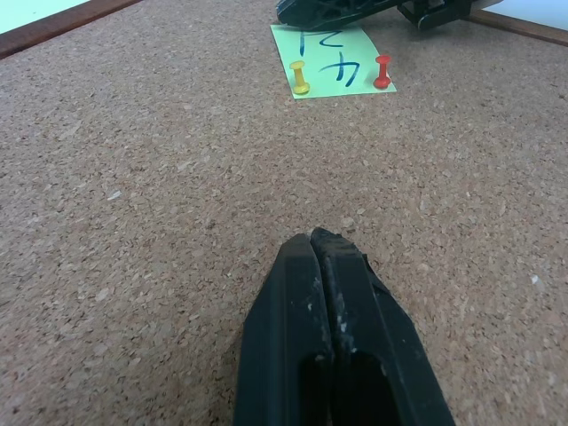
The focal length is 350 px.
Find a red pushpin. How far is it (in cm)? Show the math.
Location: (382, 82)
Edge pixels: (382, 55), (382, 89)
Apparent size = 89 - 55 = 34 px
Physical size: about 1.5 cm
Depth = focal length * physical size / apparent size = 350 * 1.5 / 34 = 15.4 cm
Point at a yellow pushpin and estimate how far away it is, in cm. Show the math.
Location: (303, 88)
Edge pixels: (298, 61), (301, 93)
Apparent size = sqrt((301 - 298)^2 + (93 - 61)^2) = 32 px
Physical size: about 1.3 cm
Depth = focal length * physical size / apparent size = 350 * 1.3 / 32 = 14.2 cm
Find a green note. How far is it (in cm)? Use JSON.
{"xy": [342, 67], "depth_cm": 17.4}
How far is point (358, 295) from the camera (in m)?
0.067
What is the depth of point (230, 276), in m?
0.099
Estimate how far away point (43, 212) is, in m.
0.109
